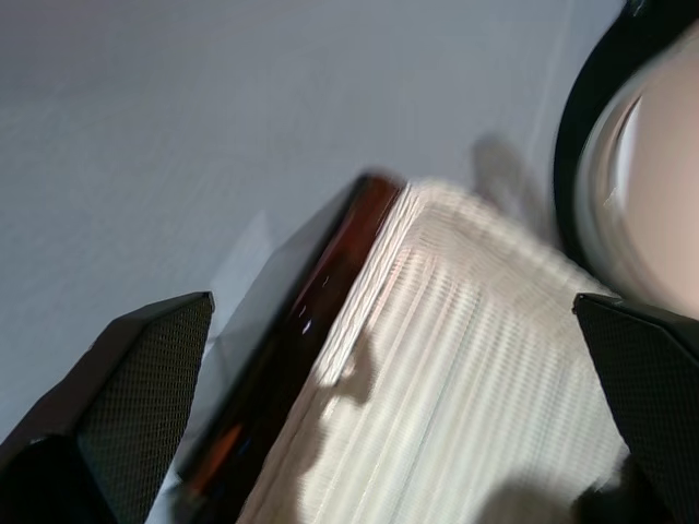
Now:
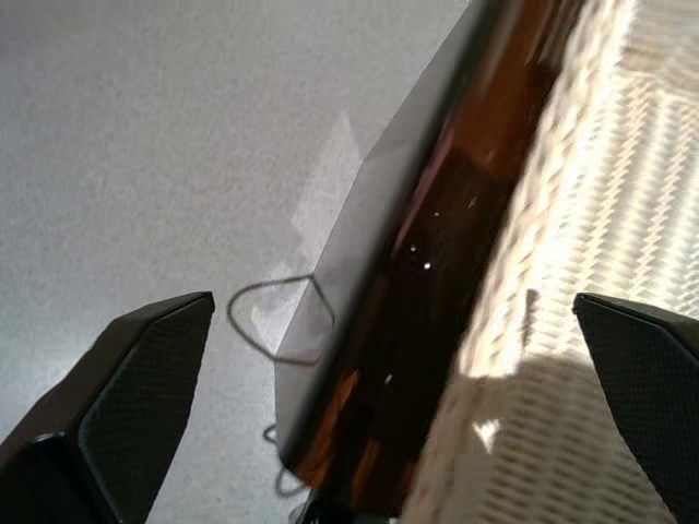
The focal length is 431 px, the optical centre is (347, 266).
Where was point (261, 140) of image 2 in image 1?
[190, 221]
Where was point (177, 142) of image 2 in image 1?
[115, 212]
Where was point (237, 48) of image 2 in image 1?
[182, 144]
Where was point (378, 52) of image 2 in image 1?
[296, 168]
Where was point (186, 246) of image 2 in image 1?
[107, 302]
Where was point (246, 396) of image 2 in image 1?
hidden
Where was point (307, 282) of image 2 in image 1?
[213, 344]
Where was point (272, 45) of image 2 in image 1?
[212, 147]
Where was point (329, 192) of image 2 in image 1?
[241, 272]
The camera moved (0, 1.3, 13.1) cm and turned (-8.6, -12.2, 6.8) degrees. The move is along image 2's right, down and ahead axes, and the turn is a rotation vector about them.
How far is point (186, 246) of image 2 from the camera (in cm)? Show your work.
In image 1: (107, 302)
Lens distortion: small
Without the rotation = (107, 302) rotated by (8.6, 12.2, -6.8) degrees = (218, 257)
Parallax in x = 218 - 186 = 32 px
Pixels from centre = 218 - 347 = -129 px
Depth = (focal length * move right - pixels from centre * move ahead) / parallax = (431 * 0 - (-129) * 13.1) / 32 = (0 - (-1689.9)) / 32 = 1689.9 / 32 = 52.8 cm
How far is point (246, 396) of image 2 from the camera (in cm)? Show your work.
In image 1: hidden, so can't triangulate
Depth by eye ~ 52.3 cm
